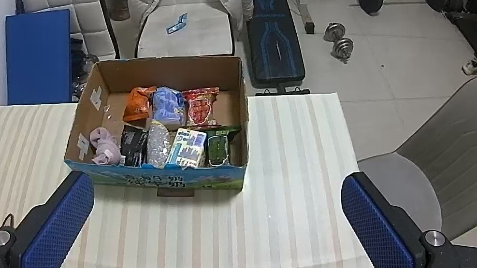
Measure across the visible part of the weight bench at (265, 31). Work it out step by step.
Real size ≈ 28.4 cm
Endpoints: (247, 33), (295, 29)
Size in the image = √((295 − 247)² + (33 − 29)²) = 48 px
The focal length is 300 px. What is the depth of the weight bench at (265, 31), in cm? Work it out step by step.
Distance from the camera = focal length × real size ÷ size in the image = 300 × 28.4 ÷ 48 = 177.5 cm
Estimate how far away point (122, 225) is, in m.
0.505
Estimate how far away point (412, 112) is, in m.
1.438
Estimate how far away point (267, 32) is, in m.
1.667
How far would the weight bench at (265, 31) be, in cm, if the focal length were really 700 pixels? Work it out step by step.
Distance from the camera = focal length × real size ÷ size in the image = 700 × 28.4 ÷ 48 = 414.2 cm
